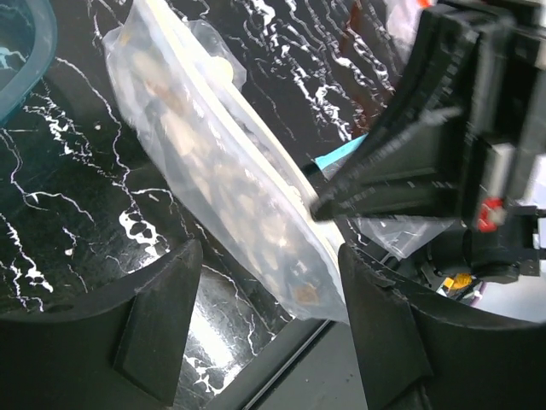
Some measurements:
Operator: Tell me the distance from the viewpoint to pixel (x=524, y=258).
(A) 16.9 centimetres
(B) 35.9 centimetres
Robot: (B) 35.9 centimetres
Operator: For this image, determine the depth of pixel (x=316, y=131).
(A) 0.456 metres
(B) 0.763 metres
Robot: (A) 0.456 metres
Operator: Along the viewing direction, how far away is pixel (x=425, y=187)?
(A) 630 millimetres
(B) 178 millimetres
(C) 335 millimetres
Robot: (B) 178 millimetres
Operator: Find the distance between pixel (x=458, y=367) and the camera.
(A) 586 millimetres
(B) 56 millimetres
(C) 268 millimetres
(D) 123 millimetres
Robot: (B) 56 millimetres
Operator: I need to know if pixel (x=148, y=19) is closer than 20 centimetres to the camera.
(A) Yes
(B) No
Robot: (A) Yes
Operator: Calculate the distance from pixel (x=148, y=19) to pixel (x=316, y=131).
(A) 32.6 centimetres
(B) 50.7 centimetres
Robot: (A) 32.6 centimetres
